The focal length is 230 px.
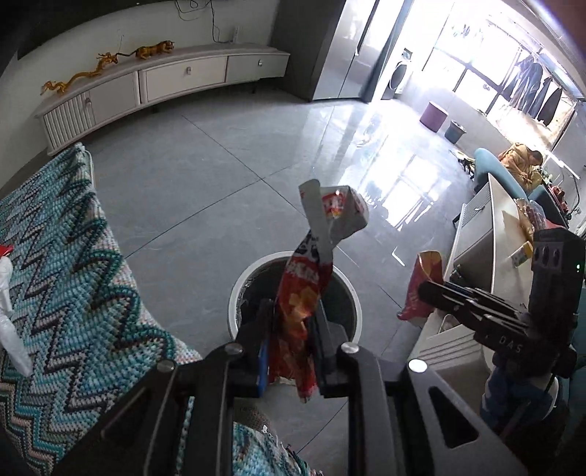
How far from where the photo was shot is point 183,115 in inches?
43.72

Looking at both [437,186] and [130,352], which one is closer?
[130,352]

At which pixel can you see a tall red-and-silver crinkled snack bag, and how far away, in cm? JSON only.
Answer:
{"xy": [304, 293], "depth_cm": 9.9}

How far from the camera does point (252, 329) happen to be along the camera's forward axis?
91mm

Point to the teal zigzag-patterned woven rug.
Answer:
(73, 278)

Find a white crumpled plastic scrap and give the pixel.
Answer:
(14,349)

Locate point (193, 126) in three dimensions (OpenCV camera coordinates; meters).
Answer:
(-0.547, -0.680, 1.059)

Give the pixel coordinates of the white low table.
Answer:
[491, 227]

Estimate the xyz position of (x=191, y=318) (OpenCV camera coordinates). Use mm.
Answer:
(-277, 202, 568)

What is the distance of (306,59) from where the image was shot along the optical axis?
1301 millimetres

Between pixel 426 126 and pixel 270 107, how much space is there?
232.9cm

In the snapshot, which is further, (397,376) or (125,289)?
(125,289)

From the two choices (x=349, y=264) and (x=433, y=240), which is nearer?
(x=349, y=264)

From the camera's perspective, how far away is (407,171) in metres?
1.339

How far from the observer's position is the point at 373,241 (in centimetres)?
88.7

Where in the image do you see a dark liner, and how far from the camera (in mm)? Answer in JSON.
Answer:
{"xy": [256, 293], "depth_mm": 464}

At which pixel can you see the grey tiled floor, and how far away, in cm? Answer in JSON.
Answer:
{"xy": [220, 183], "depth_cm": 86.1}

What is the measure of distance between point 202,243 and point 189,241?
45 mm

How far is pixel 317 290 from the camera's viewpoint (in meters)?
0.100

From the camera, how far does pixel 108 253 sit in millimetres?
151

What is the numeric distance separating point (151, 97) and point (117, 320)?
4.612 feet

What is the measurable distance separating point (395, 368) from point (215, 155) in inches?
42.46

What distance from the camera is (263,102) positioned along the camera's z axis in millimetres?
1388
